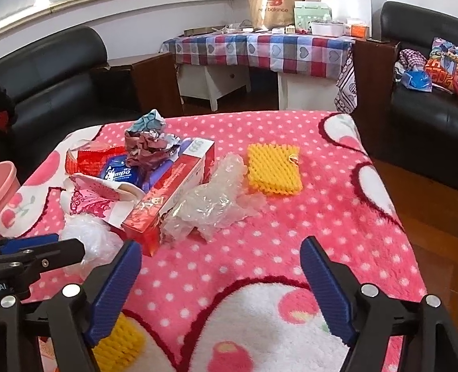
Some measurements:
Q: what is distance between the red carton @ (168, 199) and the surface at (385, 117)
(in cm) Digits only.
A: 101.6
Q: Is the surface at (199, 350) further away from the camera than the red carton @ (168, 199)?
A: No
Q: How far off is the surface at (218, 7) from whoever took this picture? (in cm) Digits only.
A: 174.5
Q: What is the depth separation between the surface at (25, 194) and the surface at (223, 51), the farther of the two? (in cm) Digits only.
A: 97.9
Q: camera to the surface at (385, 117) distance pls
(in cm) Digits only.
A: 86.3
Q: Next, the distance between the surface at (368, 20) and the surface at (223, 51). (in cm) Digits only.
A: 95.2
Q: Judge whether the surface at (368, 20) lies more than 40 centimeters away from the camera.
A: Yes
